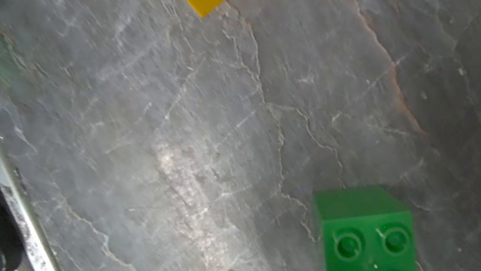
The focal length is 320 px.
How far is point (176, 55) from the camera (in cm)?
14.4
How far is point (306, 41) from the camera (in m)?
0.142
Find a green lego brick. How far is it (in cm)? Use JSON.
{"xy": [363, 219], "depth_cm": 11.1}
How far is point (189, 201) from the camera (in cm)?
15.0
